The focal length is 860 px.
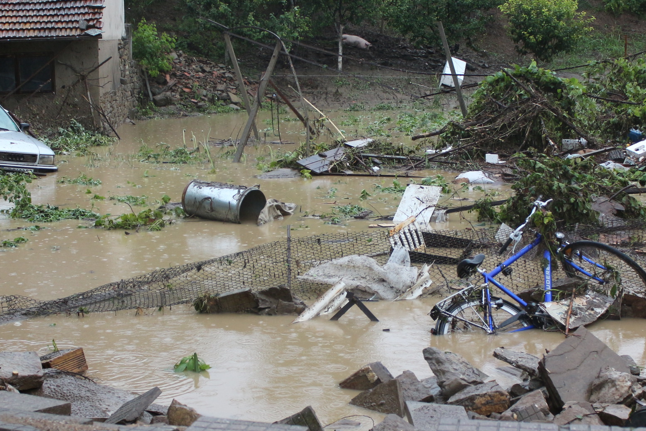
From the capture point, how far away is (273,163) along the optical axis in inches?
645

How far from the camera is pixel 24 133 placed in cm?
1686

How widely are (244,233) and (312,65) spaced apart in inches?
856

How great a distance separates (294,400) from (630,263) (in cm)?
355

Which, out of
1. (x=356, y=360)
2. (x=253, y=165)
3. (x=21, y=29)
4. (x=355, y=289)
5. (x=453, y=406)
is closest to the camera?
(x=453, y=406)

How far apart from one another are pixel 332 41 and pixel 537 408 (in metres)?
29.4

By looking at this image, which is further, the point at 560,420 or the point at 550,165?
the point at 550,165

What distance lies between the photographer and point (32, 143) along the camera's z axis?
53.3 feet

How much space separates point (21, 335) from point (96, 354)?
85cm

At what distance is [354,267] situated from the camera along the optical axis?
27.9 ft

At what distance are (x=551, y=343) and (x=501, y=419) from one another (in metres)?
2.74

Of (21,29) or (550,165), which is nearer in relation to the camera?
(550,165)

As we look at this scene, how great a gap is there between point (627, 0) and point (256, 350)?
3465 centimetres

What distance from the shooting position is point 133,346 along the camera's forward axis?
7102mm

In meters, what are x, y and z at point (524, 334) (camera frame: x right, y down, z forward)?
(1.74, 1.02, 7.42)

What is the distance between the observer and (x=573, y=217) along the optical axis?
31.6 ft

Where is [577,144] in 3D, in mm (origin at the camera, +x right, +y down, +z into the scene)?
(4790, -1342, 16207)

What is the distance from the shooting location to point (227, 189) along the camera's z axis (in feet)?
39.6

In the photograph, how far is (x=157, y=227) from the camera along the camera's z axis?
11720mm

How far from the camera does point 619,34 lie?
1389 inches

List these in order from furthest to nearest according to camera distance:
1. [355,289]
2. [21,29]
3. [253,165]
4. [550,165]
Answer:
1. [21,29]
2. [253,165]
3. [550,165]
4. [355,289]

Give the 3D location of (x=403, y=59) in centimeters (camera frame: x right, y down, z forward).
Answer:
(309, -597, 3308)

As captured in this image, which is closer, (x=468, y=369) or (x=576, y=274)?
(x=468, y=369)
